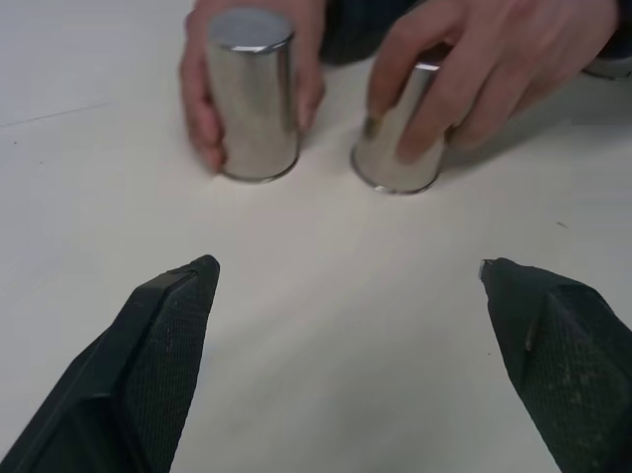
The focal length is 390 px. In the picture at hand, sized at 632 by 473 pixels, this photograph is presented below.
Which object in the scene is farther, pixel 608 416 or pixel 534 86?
pixel 534 86

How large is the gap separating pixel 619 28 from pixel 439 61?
10.2 cm

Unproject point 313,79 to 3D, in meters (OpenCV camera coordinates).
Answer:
(-0.002, -0.094, 0.235)

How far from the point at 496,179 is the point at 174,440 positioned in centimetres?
25.5

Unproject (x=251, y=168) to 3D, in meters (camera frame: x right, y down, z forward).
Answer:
(-0.040, -0.042, 0.242)

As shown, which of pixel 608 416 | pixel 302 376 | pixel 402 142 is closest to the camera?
pixel 608 416

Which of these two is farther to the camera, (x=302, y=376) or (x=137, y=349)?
(x=302, y=376)

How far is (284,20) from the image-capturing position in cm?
20.7

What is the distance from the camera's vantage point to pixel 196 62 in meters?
0.220

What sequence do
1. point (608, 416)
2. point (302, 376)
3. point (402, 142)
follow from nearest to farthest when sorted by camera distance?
point (608, 416) < point (302, 376) < point (402, 142)

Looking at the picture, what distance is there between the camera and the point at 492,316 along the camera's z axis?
95 mm

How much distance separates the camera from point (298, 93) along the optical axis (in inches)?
9.05

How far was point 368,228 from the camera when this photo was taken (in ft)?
0.764

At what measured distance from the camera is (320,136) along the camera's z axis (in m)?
0.280

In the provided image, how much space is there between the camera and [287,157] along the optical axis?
0.249 metres

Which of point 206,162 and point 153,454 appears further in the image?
point 206,162

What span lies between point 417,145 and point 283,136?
0.258 feet

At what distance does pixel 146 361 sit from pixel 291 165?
20.7 cm

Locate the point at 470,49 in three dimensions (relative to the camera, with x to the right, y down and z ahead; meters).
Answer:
(0.074, -0.090, 0.186)

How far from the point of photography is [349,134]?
0.284 metres

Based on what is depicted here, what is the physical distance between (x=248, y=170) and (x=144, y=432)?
7.70 inches

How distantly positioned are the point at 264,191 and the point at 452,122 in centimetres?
11.6

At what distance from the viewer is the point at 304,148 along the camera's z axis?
271 millimetres
